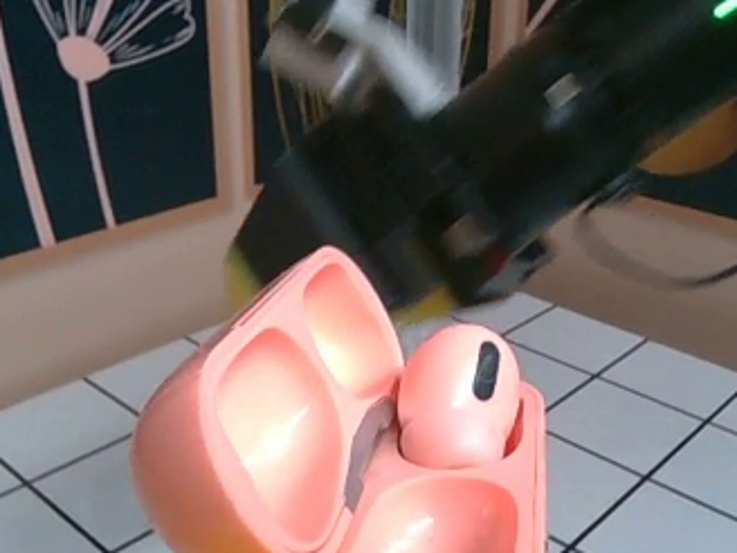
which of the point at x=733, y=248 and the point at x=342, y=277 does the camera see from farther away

point at x=733, y=248

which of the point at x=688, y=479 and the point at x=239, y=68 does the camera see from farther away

point at x=239, y=68

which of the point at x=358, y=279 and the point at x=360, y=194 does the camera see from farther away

point at x=360, y=194

